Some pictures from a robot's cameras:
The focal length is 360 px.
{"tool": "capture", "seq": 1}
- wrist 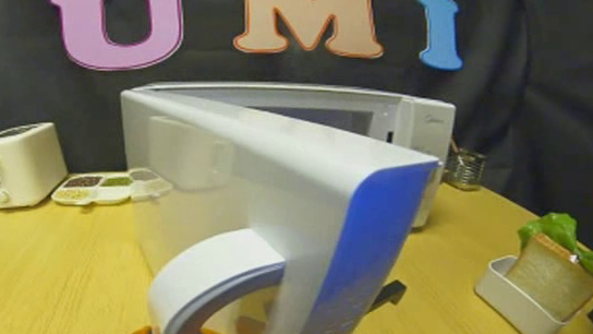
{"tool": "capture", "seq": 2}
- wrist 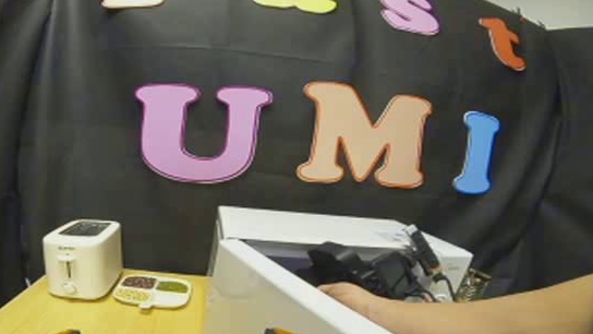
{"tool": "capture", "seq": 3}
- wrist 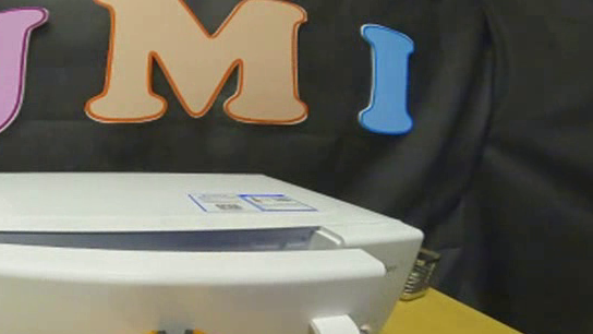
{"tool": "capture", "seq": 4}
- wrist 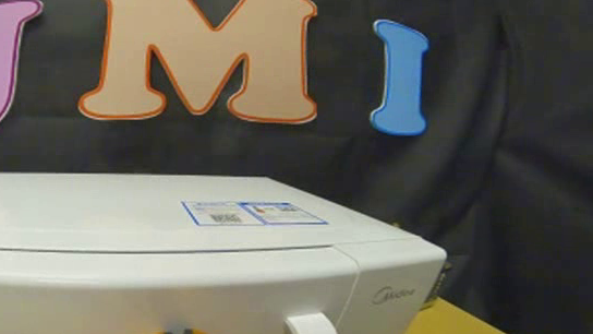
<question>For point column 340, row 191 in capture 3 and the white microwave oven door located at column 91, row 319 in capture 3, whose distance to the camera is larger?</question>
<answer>point column 340, row 191 in capture 3</answer>
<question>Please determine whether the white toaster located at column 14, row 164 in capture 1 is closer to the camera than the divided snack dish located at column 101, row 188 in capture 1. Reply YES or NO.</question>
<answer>YES</answer>
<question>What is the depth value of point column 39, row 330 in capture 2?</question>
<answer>0.376 m</answer>
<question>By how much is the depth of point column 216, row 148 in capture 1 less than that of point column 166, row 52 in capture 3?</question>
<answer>0.345 m</answer>
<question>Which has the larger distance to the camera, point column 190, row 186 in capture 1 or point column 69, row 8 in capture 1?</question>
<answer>point column 69, row 8 in capture 1</answer>
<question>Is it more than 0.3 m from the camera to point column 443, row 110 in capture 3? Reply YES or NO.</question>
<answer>YES</answer>
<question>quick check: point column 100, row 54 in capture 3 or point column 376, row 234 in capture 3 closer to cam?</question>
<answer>point column 376, row 234 in capture 3</answer>
